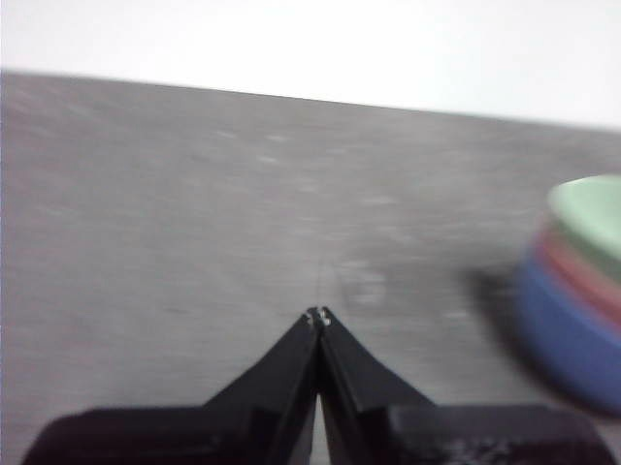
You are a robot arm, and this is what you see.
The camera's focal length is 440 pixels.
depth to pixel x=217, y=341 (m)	0.28
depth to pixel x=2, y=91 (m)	0.55
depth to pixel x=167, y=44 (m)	0.66
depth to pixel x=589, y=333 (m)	0.23
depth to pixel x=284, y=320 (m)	0.30
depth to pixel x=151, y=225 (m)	0.37
